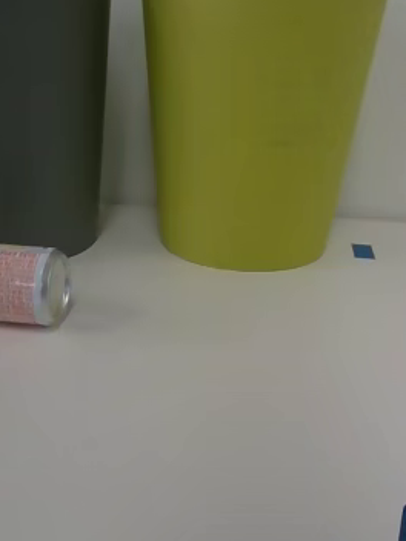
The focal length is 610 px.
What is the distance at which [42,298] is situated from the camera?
0.39 meters

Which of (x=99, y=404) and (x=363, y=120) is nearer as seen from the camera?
(x=99, y=404)

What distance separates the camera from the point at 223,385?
0.36 meters

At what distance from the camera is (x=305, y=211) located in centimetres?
51.5

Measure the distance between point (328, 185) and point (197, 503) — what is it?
0.33m

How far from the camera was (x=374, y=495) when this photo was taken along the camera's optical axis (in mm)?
275

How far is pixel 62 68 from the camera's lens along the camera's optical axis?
1.528ft

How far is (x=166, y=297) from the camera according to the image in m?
0.47

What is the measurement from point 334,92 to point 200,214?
5.40 inches

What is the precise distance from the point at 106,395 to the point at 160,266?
20.0 centimetres

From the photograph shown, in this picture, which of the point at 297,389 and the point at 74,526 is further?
the point at 297,389

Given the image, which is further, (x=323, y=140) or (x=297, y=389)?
(x=323, y=140)

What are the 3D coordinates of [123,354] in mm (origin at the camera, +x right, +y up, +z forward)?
(-51, -54, 385)

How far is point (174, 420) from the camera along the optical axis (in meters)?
0.32

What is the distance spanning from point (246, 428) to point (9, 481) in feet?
0.41

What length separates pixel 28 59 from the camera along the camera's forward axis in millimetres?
446

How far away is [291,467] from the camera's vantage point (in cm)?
29.0

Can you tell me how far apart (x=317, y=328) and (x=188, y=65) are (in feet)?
0.71

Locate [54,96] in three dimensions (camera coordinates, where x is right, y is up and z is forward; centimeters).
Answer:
(-11.2, 13.0, 47.0)

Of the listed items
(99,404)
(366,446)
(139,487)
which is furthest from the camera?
(99,404)

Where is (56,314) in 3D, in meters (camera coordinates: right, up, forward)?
(-0.100, -0.030, 0.408)

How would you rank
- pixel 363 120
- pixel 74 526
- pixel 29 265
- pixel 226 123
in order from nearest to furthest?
pixel 74 526 → pixel 29 265 → pixel 226 123 → pixel 363 120

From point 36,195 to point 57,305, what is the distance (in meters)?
0.12
